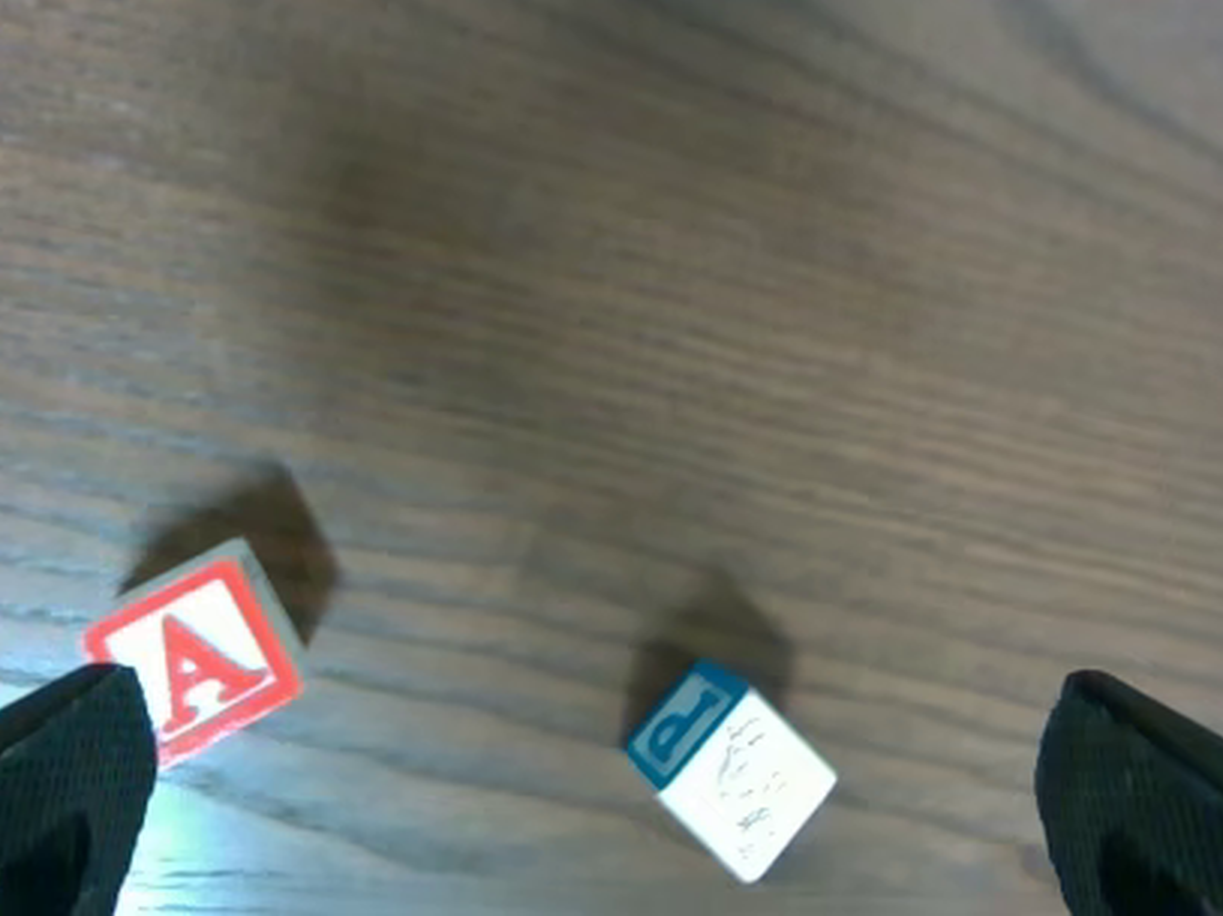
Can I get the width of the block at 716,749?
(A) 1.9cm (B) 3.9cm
(B)
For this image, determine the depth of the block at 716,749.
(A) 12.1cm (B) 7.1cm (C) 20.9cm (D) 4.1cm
(C)
